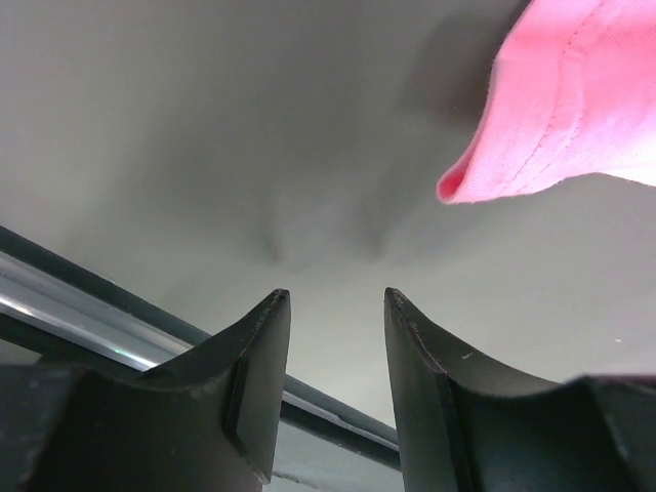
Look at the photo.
Q1. Who is nearer to the camera, pixel [334, 257] or the pink t-shirt at [559, 97]? Return JSON.
A1. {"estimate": "pink t-shirt at [559, 97]"}

Q2. please estimate depth for pixel [37, 119]
In cm, please. Return JSON.
A2. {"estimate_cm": 11.7}

Q3. Is pixel [310, 451] located more distant from the camera compared to pixel [588, 303]? Return JSON.
A3. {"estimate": true}

